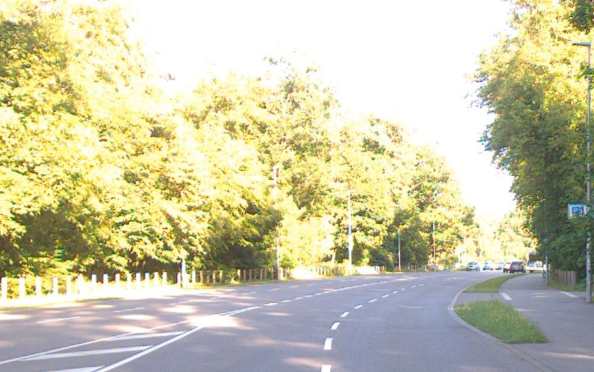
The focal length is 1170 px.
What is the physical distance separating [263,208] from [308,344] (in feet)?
187

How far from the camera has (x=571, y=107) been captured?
193 ft

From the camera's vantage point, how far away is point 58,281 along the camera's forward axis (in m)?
50.4

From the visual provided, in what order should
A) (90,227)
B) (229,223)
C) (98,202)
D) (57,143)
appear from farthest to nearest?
1. (229,223)
2. (90,227)
3. (98,202)
4. (57,143)

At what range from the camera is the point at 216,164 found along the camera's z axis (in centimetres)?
7490

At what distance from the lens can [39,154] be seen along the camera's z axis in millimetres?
44602

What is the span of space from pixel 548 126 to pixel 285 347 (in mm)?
41170

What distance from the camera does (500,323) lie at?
24978 mm

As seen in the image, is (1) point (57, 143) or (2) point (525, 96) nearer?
(1) point (57, 143)

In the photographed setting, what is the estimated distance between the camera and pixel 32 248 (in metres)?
49.5

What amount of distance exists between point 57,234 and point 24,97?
354 inches

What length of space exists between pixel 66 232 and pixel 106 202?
530cm

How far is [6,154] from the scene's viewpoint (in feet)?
140

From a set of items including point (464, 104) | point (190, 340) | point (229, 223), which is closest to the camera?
point (190, 340)

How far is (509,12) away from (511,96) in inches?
383

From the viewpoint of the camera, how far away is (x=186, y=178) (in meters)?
65.5

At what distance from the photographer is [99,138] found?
52068mm

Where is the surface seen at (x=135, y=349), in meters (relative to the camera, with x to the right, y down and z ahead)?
(-2.55, 2.51, 19.13)

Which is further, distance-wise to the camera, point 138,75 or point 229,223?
point 138,75

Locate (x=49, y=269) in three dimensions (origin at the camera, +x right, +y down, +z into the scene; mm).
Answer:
(-10295, 3388, 51077)

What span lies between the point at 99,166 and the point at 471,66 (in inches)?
1103

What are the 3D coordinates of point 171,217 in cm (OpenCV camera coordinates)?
(-662, 166, 6395)

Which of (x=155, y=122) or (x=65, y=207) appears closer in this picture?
(x=65, y=207)
